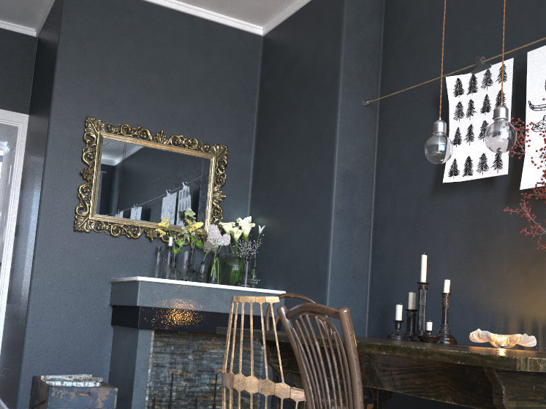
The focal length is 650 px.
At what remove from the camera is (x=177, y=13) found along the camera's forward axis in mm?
4761

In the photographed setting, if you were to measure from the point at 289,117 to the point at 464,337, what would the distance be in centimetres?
199

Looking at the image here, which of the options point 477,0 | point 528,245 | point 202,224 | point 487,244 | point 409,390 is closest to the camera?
point 409,390

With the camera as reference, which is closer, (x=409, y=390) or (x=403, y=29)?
(x=409, y=390)

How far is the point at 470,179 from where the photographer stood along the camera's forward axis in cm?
321

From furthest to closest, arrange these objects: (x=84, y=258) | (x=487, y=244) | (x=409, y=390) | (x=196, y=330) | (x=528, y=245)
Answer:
(x=84, y=258), (x=196, y=330), (x=487, y=244), (x=528, y=245), (x=409, y=390)

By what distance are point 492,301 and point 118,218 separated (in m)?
2.44

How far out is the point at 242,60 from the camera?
4.97 metres

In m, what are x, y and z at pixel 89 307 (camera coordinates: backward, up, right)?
(-4.17, -0.68, -1.20)

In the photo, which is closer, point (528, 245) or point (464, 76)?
point (528, 245)

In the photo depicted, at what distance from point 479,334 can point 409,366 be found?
632mm

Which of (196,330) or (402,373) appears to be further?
(196,330)

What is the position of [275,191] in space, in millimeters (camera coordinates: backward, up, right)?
(-4526, 87, 20)

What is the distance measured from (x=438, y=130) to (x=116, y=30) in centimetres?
275

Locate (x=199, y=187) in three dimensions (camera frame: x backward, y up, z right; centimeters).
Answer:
(-464, 12, -52)

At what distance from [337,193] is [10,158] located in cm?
353

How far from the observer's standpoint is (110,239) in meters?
4.30

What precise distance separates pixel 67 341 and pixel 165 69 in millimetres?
2001

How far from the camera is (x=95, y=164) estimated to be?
4.28 meters

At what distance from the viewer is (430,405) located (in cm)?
332

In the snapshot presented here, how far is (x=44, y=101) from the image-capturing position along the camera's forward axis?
178 inches

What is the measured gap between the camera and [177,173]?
4.57m

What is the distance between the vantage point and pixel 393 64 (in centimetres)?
407
